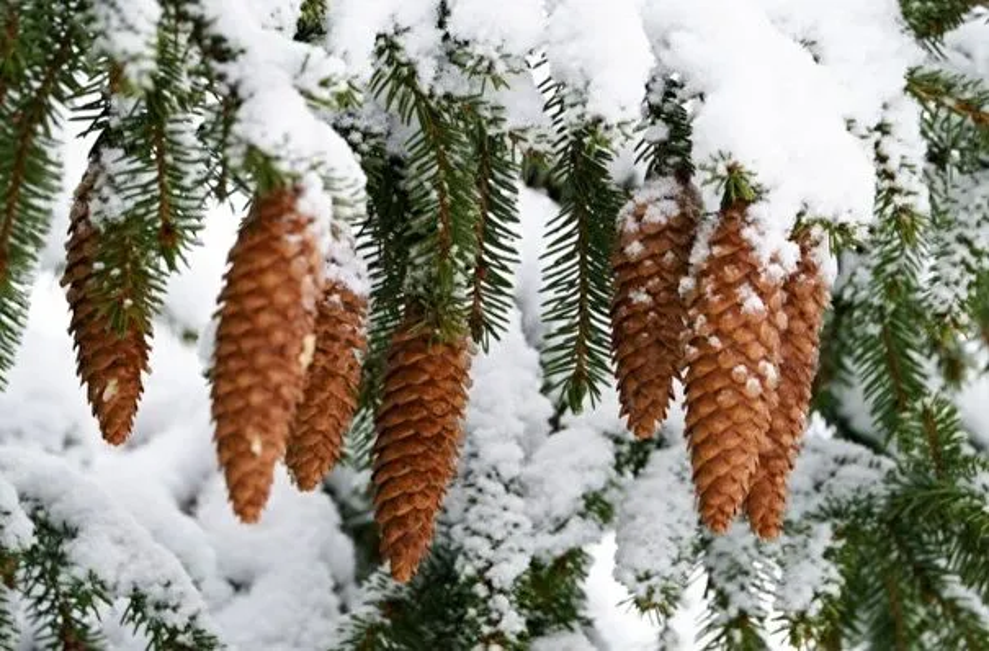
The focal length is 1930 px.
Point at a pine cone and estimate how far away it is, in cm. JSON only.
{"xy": [264, 344], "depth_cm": 65.3}
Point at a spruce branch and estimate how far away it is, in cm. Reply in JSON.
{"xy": [579, 264], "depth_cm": 88.0}
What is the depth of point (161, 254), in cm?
76.2
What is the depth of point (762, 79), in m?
0.807
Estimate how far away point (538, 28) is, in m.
0.801
